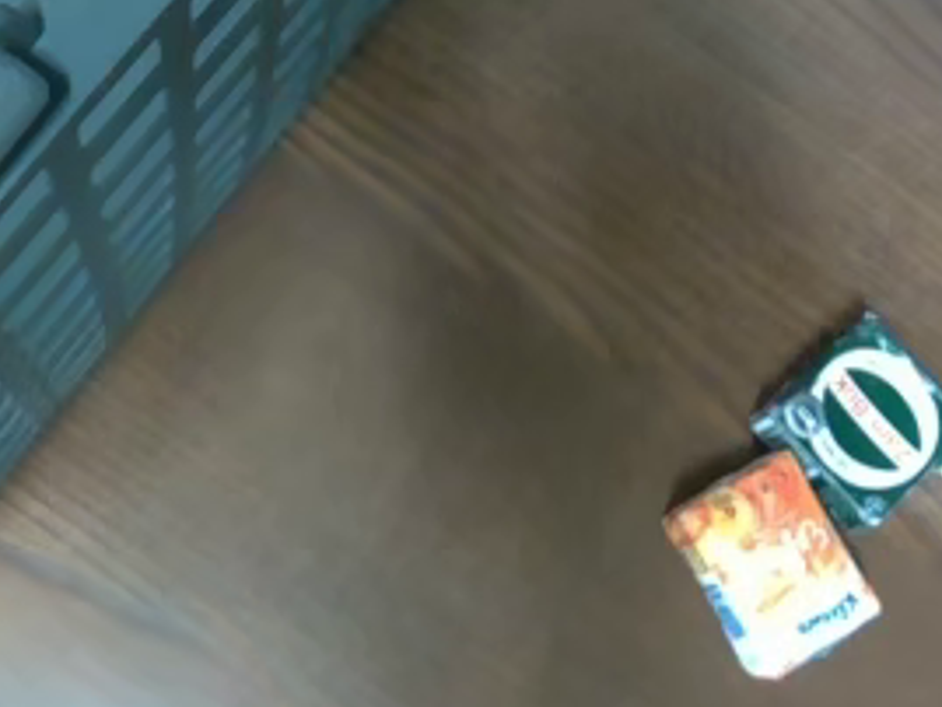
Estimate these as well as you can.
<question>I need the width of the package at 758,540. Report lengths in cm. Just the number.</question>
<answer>5.4</answer>
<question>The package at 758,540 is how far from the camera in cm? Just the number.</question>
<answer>42.8</answer>
